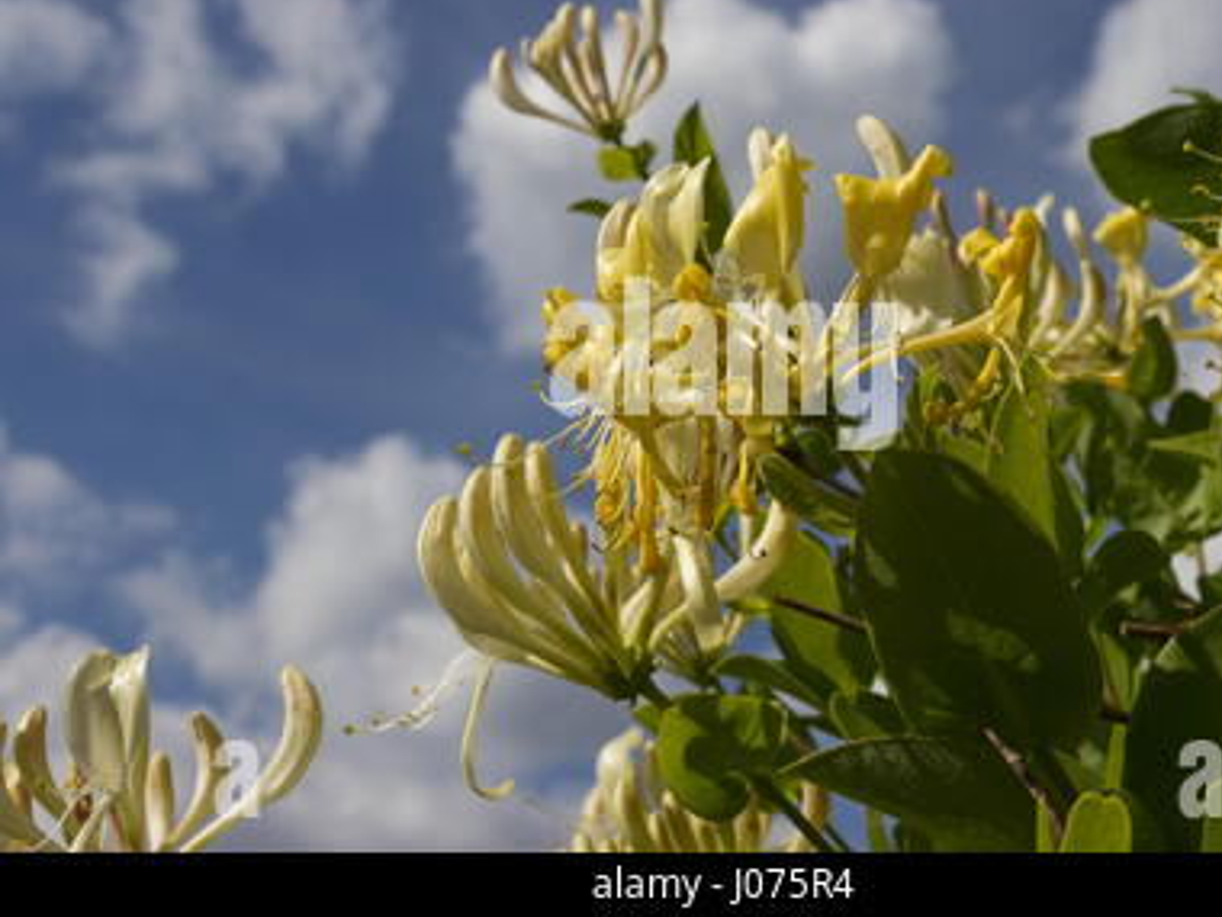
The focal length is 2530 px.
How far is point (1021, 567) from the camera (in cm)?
35.2
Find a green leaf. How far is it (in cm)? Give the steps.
Position in the image: (969, 606)
Opposite edges: (879, 458), (1056, 744)
Apparent size = √((1056 − 879)² + (744 − 458)²) = 336 px
Actual size ≈ 4.7 cm
Distance from the camera = focal length × actual size / apparent size = 2530 × 4.7 / 336 = 35.4 cm
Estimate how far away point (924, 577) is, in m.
0.352
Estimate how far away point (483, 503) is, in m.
0.401
